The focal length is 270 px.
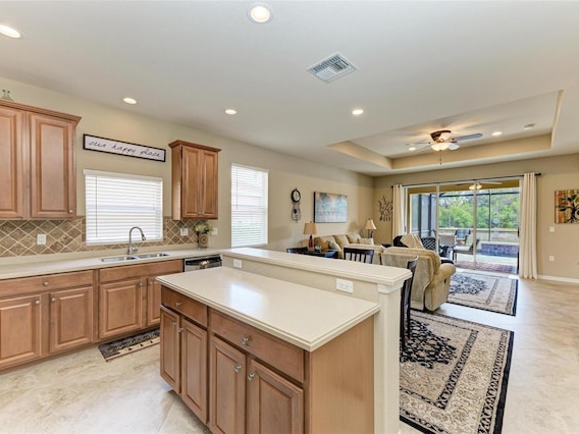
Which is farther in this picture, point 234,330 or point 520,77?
point 520,77

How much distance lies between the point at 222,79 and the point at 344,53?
1241mm

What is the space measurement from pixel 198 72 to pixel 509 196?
7.78 meters

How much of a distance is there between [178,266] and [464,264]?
24.7ft

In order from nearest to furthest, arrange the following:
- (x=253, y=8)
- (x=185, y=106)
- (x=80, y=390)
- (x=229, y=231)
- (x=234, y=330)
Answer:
(x=234, y=330)
(x=253, y=8)
(x=80, y=390)
(x=185, y=106)
(x=229, y=231)

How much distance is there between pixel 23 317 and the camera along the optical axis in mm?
2352

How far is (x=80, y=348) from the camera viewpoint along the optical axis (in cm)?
278

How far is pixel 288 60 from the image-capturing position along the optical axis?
2.40 metres

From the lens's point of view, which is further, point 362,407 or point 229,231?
point 229,231

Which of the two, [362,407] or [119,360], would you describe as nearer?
[362,407]

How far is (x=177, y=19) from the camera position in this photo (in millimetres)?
1892

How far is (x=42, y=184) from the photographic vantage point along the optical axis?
104 inches

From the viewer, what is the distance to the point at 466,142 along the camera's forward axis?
6046 millimetres

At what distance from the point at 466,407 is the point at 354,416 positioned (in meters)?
1.29

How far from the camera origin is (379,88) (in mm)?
2940

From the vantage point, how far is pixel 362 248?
4450mm

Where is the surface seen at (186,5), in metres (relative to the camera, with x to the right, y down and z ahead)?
(-0.70, -1.43, 1.76)

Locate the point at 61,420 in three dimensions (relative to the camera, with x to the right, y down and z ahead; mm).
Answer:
(-1656, 1474, 1868)

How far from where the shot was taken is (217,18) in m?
1.88

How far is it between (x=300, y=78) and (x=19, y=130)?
282cm

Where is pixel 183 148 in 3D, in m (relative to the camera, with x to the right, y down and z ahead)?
(-1.52, -0.99, 3.75)

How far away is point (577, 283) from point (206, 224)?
7.72 m

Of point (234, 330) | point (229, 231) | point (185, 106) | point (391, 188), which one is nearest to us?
point (234, 330)
